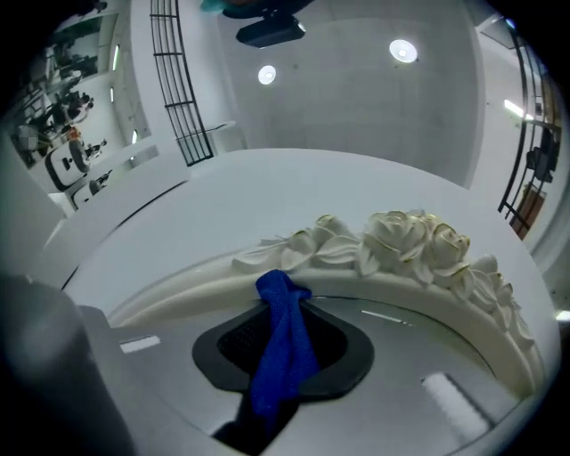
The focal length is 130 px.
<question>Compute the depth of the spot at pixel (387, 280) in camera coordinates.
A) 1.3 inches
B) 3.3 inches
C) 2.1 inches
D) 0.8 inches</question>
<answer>B)</answer>
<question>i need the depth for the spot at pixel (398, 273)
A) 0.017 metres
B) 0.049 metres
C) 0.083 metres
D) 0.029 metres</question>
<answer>C)</answer>
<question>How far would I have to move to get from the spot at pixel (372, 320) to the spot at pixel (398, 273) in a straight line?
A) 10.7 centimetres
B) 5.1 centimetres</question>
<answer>B)</answer>
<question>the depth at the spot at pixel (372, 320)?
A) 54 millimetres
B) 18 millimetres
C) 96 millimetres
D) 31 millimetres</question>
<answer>C)</answer>
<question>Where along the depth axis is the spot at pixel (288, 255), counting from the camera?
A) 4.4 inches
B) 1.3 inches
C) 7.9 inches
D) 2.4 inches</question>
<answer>A)</answer>
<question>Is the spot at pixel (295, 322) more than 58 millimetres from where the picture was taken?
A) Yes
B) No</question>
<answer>A)</answer>
